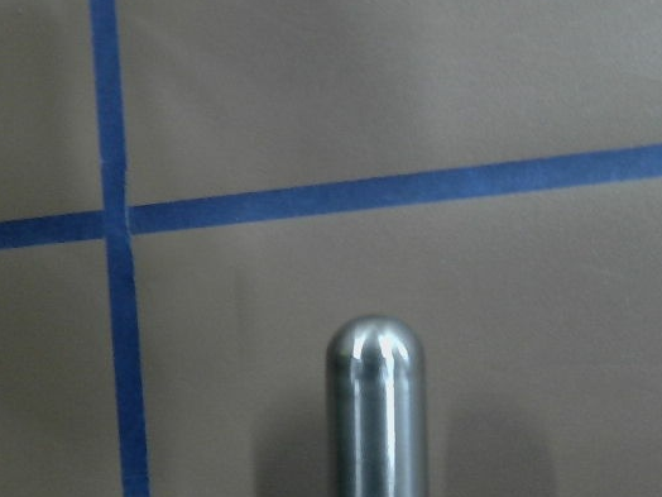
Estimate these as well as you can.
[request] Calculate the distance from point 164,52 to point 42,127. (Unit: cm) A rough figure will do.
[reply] 5 centimeters.
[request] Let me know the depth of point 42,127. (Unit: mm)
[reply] 210 millimeters.
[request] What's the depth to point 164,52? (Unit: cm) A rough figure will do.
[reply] 20 centimeters.
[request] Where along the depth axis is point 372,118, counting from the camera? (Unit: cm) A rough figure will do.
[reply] 19 centimeters.
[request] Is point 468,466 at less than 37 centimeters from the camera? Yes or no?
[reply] Yes.
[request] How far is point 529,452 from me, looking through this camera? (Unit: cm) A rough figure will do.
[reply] 17 centimeters.
